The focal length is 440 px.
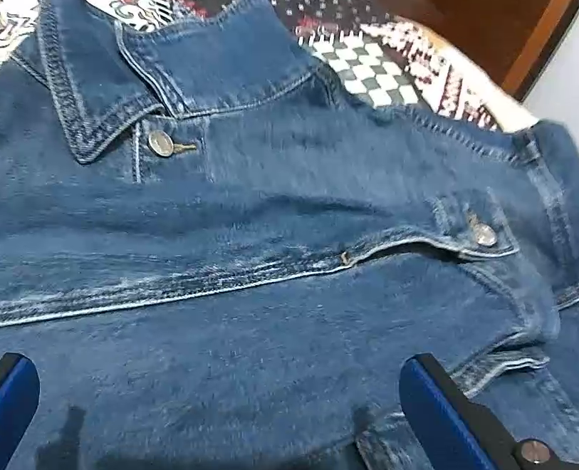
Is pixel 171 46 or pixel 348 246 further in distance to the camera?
pixel 171 46

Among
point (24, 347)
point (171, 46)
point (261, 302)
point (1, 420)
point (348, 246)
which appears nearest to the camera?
point (1, 420)

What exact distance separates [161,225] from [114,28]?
0.136 m

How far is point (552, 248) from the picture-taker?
0.252 metres

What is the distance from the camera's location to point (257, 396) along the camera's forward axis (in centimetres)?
17.0

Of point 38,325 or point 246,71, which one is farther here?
point 246,71

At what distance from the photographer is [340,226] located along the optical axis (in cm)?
23.2

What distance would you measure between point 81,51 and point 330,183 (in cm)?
16.2

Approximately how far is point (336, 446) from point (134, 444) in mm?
81

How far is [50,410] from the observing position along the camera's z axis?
146 millimetres

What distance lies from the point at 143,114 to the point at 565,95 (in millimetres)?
1227

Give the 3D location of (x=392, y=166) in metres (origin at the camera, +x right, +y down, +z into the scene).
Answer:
(0.067, -0.044, 0.272)

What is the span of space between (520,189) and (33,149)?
12.12 inches

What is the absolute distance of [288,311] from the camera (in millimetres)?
198

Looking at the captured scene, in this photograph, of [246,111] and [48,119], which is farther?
[246,111]

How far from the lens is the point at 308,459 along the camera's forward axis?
0.157 meters

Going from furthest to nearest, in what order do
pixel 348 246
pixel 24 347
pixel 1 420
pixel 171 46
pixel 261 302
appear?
pixel 171 46, pixel 348 246, pixel 261 302, pixel 24 347, pixel 1 420

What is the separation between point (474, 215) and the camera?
0.823ft

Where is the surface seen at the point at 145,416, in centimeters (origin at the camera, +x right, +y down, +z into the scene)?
(-5.5, 7.3, 15.5)

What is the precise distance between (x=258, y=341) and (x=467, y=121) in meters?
0.258

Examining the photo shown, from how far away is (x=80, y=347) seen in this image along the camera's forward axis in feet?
0.540

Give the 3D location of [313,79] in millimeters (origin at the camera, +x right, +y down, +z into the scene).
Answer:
(19, -105, 281)

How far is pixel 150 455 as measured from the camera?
0.473 feet
